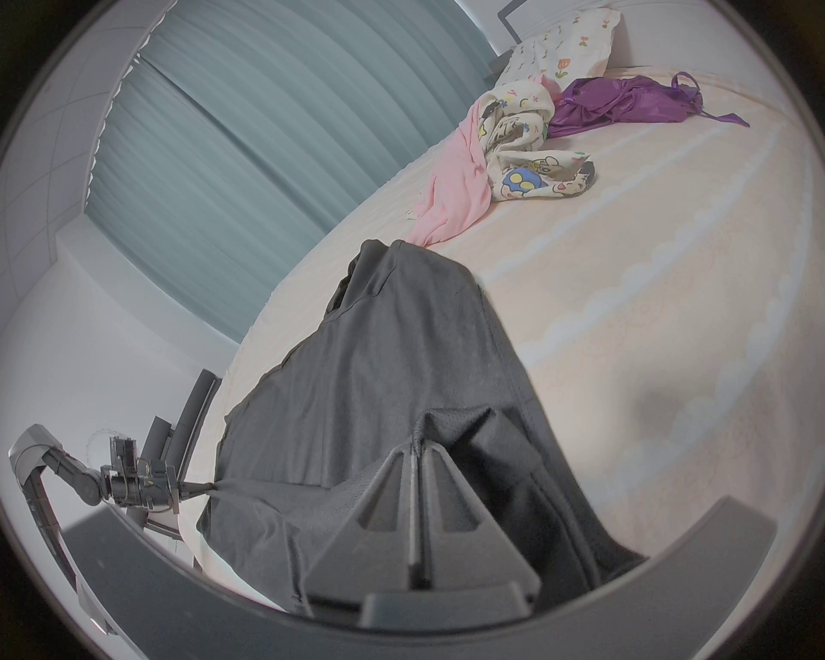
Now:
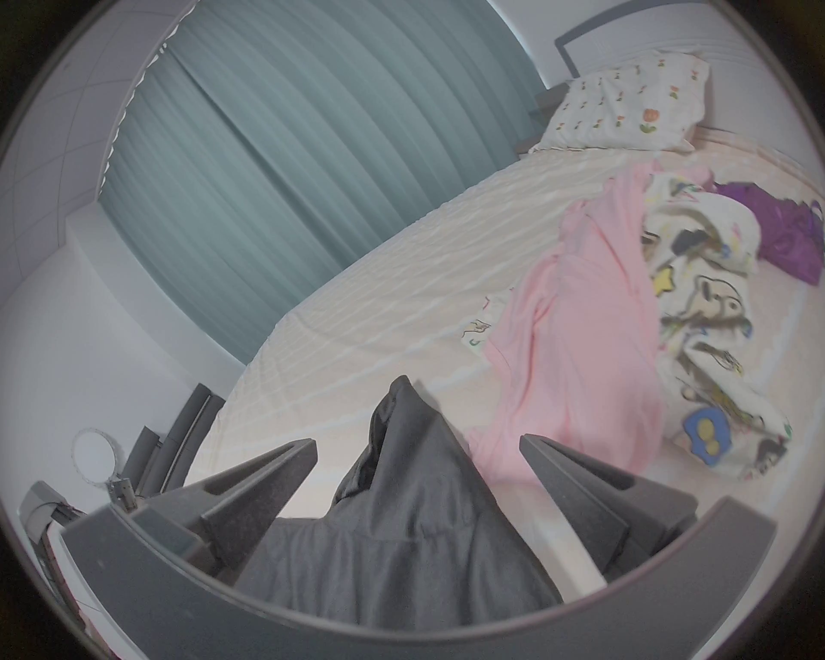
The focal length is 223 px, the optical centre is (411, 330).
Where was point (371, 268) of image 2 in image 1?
[351, 221]
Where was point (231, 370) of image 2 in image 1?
[232, 351]
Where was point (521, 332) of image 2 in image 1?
[428, 190]
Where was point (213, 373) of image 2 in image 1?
[216, 357]
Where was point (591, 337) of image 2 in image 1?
[445, 165]
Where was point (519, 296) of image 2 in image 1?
[429, 178]
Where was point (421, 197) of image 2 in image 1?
[391, 162]
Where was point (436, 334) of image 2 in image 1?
[392, 224]
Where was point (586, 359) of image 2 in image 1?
[442, 173]
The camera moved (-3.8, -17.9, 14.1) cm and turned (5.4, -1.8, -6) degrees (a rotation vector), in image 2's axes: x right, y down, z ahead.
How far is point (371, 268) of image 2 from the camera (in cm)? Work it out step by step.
Same point in image 1: (351, 221)
Lens distortion: too large to triangulate
Depth ≈ 76.2 cm
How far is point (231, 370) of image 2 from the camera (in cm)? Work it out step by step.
Same point in image 1: (232, 351)
Lens distortion: too large to triangulate
Depth ≈ 189.8 cm
